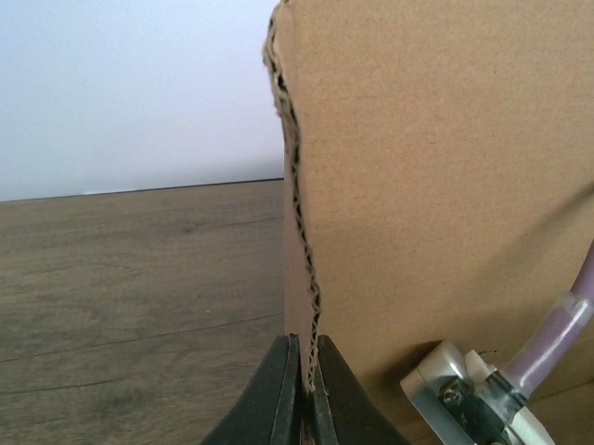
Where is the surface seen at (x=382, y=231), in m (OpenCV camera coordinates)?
(0.029, 0.002, 0.129)

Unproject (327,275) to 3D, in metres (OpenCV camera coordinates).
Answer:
(0.009, 0.018, 0.127)

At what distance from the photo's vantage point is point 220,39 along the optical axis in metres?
0.406

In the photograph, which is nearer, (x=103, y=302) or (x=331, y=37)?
(x=331, y=37)

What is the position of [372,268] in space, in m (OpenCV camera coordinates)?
(0.027, 0.016, 0.135)

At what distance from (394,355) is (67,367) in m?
0.234

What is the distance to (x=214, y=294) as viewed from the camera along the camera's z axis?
0.321 m

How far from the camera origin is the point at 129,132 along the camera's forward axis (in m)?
0.439

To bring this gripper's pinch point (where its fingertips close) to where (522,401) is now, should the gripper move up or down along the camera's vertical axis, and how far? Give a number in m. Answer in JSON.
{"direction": "down", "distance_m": 0.022}

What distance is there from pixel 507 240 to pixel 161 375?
23.6 cm

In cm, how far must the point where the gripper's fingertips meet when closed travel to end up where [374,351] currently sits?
7.2

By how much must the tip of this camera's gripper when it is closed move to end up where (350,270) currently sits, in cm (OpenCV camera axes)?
(1.7, -1.9, 3.5)

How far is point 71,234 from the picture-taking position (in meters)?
0.381

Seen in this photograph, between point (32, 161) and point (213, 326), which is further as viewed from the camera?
point (32, 161)

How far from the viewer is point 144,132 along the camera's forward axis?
44.4 cm

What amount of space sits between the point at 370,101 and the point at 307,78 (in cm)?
2.1

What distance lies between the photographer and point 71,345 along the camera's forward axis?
0.273m

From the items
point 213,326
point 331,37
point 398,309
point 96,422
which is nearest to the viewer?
point 331,37

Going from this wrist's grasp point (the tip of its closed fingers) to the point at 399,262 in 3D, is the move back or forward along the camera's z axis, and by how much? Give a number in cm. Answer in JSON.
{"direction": "forward", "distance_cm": 4.4}

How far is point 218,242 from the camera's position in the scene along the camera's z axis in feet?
1.244

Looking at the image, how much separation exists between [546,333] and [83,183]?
0.504 metres

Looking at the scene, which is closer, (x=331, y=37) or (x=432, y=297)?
(x=331, y=37)

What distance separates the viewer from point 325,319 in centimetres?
13.6

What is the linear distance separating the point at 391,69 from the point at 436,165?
0.039 metres

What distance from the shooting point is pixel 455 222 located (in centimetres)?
14.0

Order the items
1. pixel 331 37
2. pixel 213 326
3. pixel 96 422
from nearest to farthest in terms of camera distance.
pixel 331 37 → pixel 96 422 → pixel 213 326

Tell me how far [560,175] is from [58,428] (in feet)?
1.007
